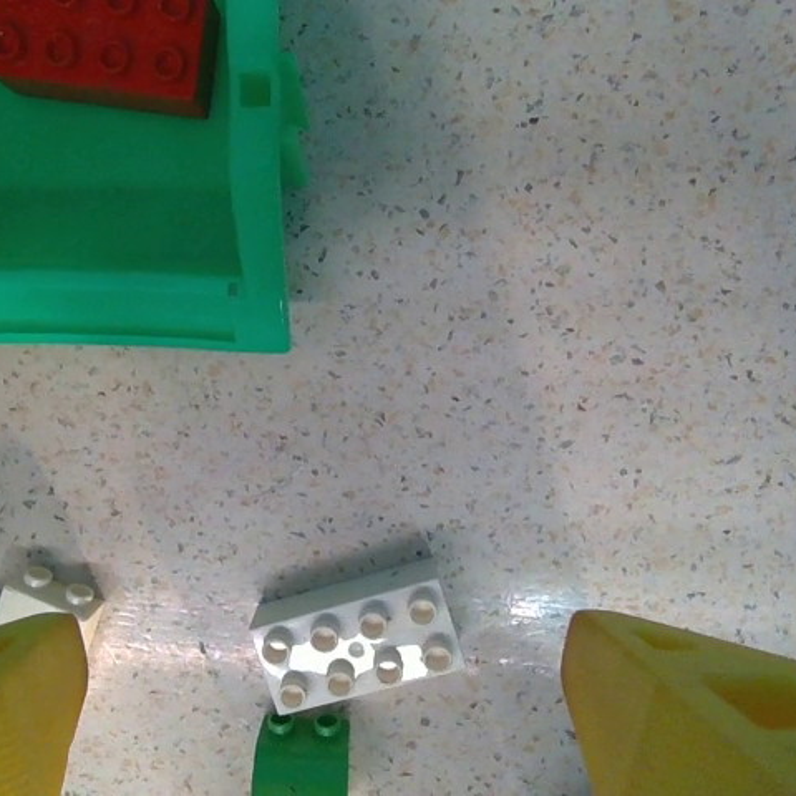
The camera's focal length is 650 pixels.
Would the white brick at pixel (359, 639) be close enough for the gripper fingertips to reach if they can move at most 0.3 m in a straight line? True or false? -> True
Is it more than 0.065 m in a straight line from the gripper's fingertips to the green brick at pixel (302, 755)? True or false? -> True
